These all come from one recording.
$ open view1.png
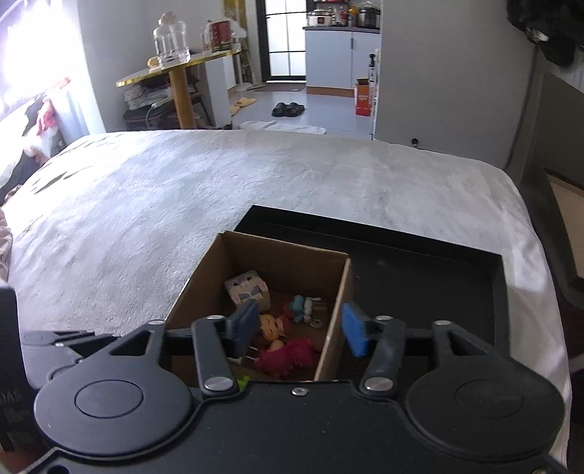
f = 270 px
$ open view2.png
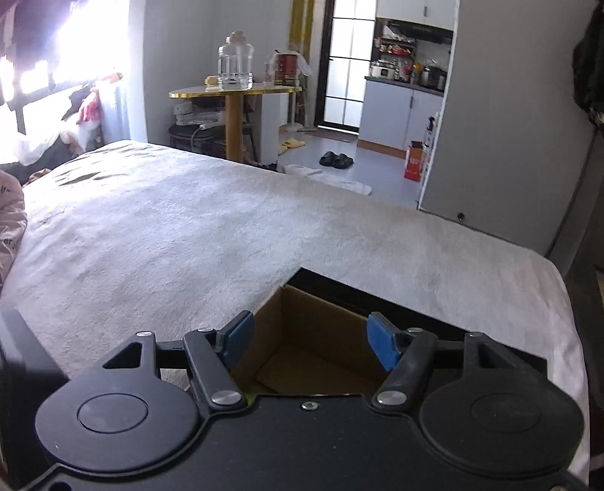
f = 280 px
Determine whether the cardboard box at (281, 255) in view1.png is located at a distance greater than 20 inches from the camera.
nope
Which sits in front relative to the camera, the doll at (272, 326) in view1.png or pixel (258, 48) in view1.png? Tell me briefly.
Going with the doll at (272, 326) in view1.png.
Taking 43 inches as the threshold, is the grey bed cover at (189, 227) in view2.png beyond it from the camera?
nope
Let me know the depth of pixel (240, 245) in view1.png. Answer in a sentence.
Pixel (240, 245) in view1.png sits about 11.4 inches away.
